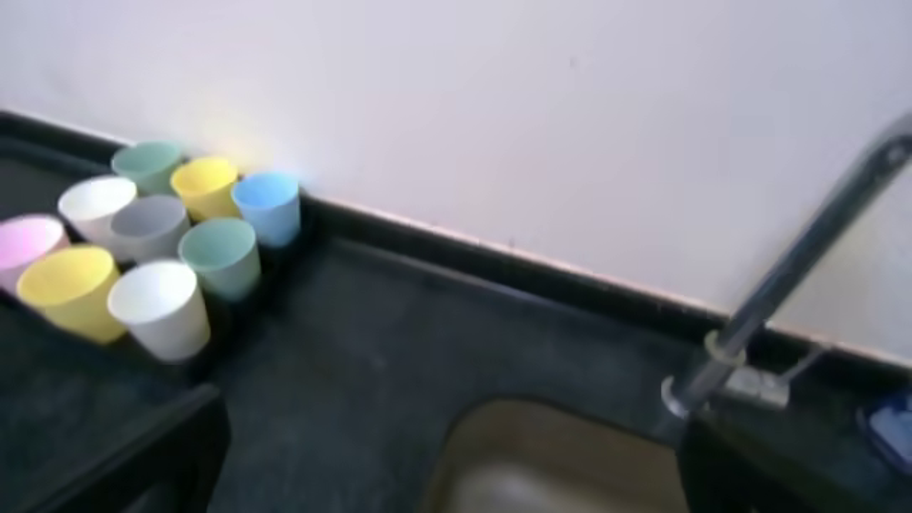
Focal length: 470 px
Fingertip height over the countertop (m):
0.350
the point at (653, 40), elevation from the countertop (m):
0.316
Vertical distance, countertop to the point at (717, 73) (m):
0.301
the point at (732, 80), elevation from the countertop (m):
0.297
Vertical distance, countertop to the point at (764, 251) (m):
0.141
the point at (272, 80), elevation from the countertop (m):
0.207
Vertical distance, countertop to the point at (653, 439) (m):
0.000
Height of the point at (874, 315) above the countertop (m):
0.095
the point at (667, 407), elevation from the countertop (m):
0.000
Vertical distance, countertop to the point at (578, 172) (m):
0.179
